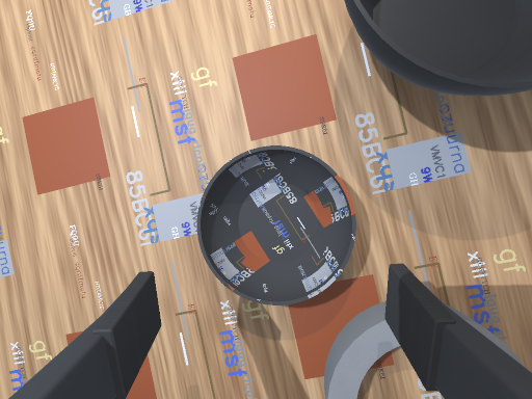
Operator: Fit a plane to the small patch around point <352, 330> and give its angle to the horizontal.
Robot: approx. 90 degrees
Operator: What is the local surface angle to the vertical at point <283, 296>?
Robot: approx. 17 degrees
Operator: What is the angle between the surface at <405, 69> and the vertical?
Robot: approx. 11 degrees
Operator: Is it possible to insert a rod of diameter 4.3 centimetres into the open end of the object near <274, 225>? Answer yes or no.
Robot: yes
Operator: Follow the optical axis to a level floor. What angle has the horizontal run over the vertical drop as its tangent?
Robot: approx. 6 degrees
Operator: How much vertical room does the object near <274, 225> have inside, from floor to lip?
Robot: approx. 2.6 centimetres
